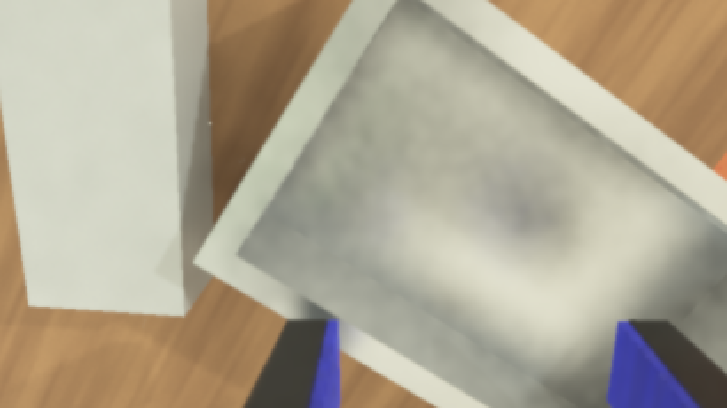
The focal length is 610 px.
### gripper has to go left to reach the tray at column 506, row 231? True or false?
false

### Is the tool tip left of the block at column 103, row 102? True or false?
false

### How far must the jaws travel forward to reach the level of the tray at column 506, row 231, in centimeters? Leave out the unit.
4

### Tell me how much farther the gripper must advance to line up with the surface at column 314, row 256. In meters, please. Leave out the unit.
0.03

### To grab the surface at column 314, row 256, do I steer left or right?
left

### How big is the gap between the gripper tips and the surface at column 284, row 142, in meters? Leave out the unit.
0.06

